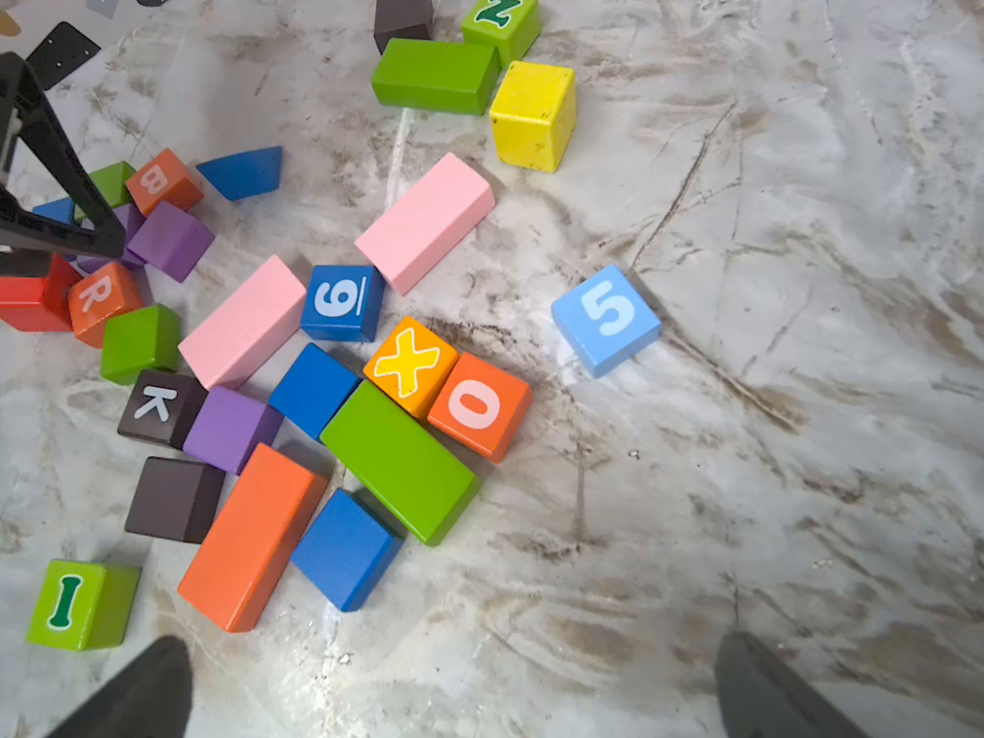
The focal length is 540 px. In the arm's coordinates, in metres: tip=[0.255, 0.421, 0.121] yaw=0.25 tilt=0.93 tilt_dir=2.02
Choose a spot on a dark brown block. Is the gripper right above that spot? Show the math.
Dark brown block: at (405, 7)
Spot straight below the gripper: (530, 648)
Offset right in the picture ≈ -0.050 m
Offset up in the picture ≈ 0.285 m
Picture right, in the arm's axes = (cos(yaw), sin(yaw)) = (cos(0.25), sin(0.25)) = (0.969, 0.247)
Picture up, in the arm's axes = (-sin(yaw), cos(yaw)) = (-0.247, 0.969)
Move = offset right × picture right + offset up × picture up = -0.050 × (0.969, 0.247) + 0.285 × (-0.247, 0.969) = (-0.119, 0.264) m
Target = tip + move = (0.255, 0.421) + (-0.119, 0.264) = (0.136, 0.685) m
Distance to move = √((-0.119)² + 0.264²) = 0.290 m
Lined up (within 0.02 m)? 0.290 ≥ 0.02, so no
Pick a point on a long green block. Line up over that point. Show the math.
Long green block: at (378, 441)
Spot straight below the gripper: (530, 648)
Offset right in the picture ≈ -0.052 m
Offset up in the picture ≈ 0.065 m
Picture right, in the arm's axes = (cos(yaw), sin(yaw)) = (cos(0.25), sin(0.25)) = (0.969, 0.247)
Picture up, in the arm's axes = (-sin(yaw), cos(yaw)) = (-0.247, 0.969)
Move = offset right × picture right + offset up × picture up = -0.052 × (0.969, 0.247) + 0.065 × (-0.247, 0.969) = (-0.066, 0.050) m
Target = tip + move = (0.255, 0.421) + (-0.066, 0.050) = (0.189, 0.471) m
Distance to move = √((-0.066)² + 0.050²) = 0.083 m
Already lined up (within 0.02 m)? 0.083 ≥ 0.02, so no
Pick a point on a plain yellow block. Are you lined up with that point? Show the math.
Plain yellow block: at (533, 110)
Spot straight below the gripper: (530, 648)
Offset right in the picture ≈ 0.015 m
Offset up in the picture ≈ 0.188 m
Picture right, in the arm's axes = (cos(yaw), sin(yaw)) = (cos(0.25), sin(0.25)) = (0.969, 0.247)
Picture up, in the arm's axes = (-sin(yaw), cos(yaw)) = (-0.247, 0.969)
Move = offset right × picture right + offset up × picture up = 0.015 × (0.969, 0.247) + 0.188 × (-0.247, 0.969) = (-0.032, 0.186) m
Target = tip + move = (0.255, 0.421) + (-0.032, 0.186) = (0.223, 0.607) m
Distance to move = √((-0.032)² + 0.186²) = 0.189 m
Lined up (within 0.02 m)? 0.189 ≥ 0.02, so no
